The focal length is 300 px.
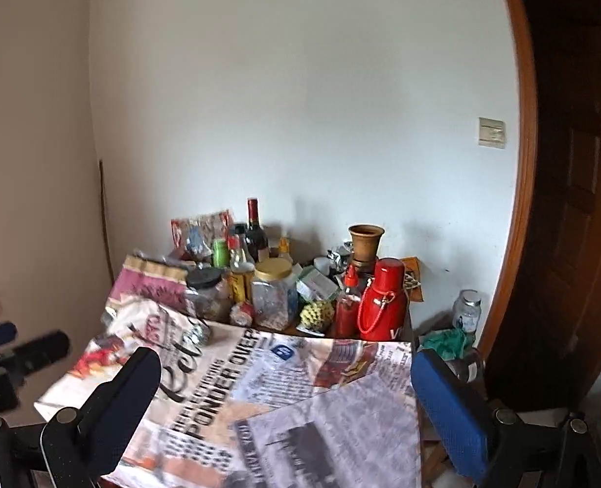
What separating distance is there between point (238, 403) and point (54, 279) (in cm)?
88.1

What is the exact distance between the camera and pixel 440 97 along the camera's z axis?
0.713m

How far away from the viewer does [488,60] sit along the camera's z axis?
62.7 cm

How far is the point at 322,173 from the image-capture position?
2.876 ft

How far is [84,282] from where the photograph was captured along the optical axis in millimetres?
984

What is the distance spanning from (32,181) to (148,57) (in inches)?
23.56

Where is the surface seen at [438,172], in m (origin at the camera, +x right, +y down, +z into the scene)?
(0.400, -0.211, 0.796)

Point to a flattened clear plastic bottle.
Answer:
(280, 353)

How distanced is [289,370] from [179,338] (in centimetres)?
29.0

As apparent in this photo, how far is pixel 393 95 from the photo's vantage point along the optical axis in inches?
29.43

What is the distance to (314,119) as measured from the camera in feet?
2.696

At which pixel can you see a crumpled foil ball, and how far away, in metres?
(196, 336), 0.632 metres

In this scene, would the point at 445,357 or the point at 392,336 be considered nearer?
the point at 392,336

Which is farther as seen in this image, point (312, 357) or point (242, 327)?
point (242, 327)

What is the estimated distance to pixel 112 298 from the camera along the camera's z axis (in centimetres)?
73.0

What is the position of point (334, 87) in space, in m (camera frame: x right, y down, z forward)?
(0.100, -0.447, 0.776)

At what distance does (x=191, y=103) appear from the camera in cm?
87.1

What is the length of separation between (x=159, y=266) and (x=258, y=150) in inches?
18.00
